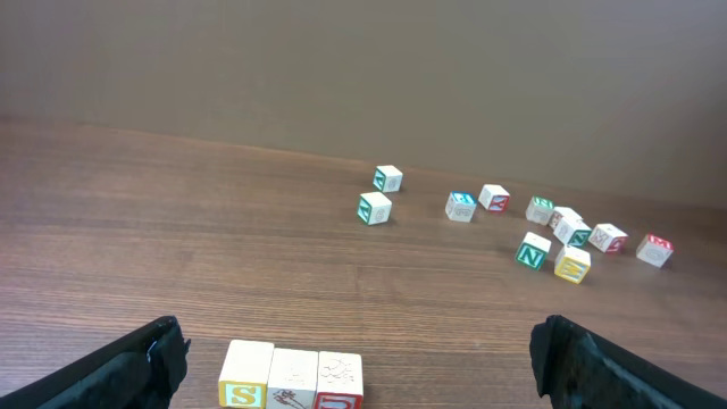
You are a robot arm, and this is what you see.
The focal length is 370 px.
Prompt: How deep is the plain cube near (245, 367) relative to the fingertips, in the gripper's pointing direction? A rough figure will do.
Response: In the gripper's forward direction, the gap from the tips to the plain cube near (245, 367) measures 9 centimetres.

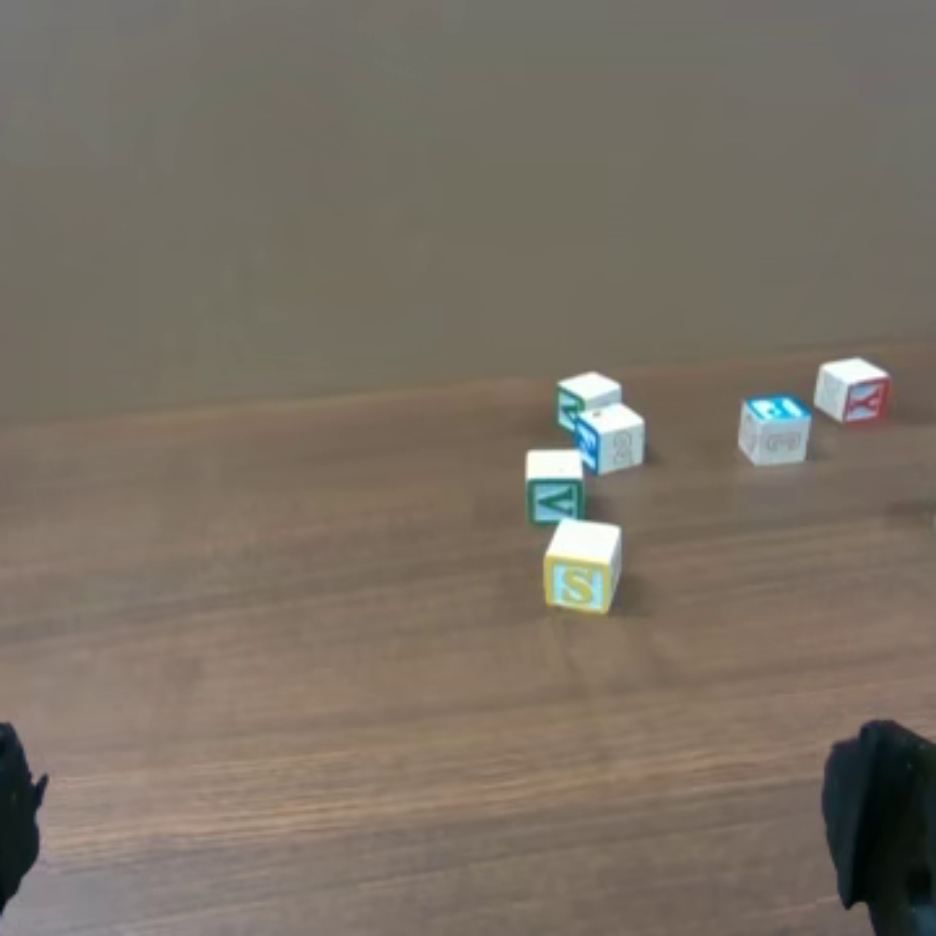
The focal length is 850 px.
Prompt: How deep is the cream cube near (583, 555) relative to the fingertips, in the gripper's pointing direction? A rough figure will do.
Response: In the gripper's forward direction, the gap from the tips to the cream cube near (583, 555) measures 25 centimetres.

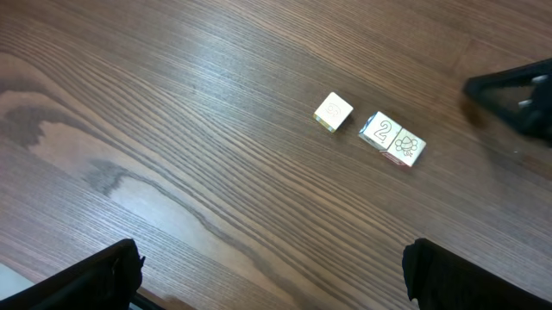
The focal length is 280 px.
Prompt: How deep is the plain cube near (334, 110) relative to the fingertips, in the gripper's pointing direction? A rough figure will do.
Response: In the gripper's forward direction, the gap from the tips to the plain cube near (334, 110) measures 22 centimetres.

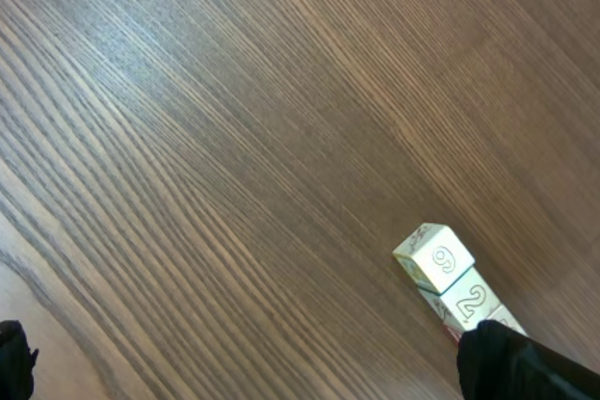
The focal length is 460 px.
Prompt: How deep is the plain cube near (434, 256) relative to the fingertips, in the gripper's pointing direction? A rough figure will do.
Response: In the gripper's forward direction, the gap from the tips to the plain cube near (434, 256) measures 15 centimetres.

